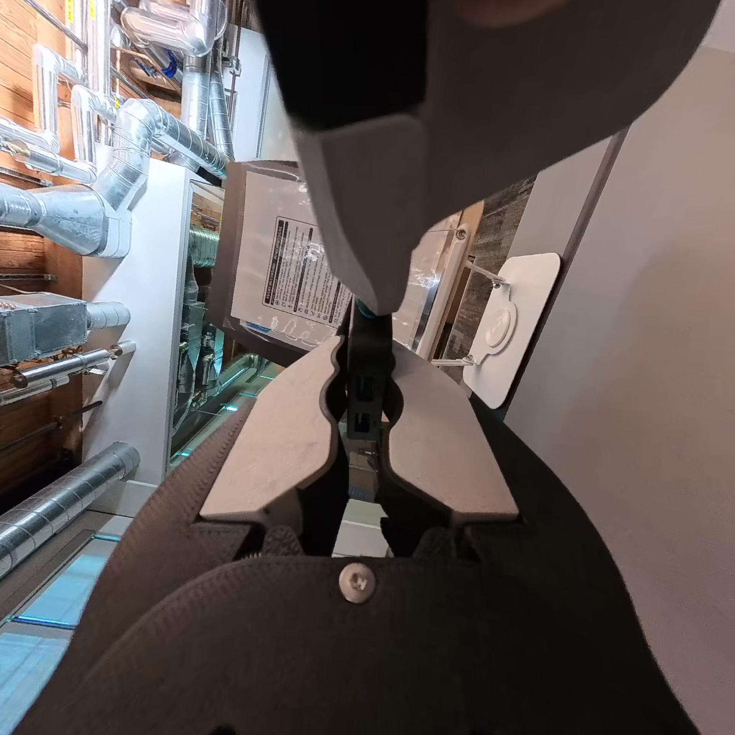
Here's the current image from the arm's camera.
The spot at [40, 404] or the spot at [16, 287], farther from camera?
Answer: spot at [40, 404]
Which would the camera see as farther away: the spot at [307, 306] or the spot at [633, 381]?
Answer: spot at [307, 306]
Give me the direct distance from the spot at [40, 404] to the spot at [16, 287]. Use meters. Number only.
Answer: 1.07
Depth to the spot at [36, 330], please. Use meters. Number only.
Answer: 1.84
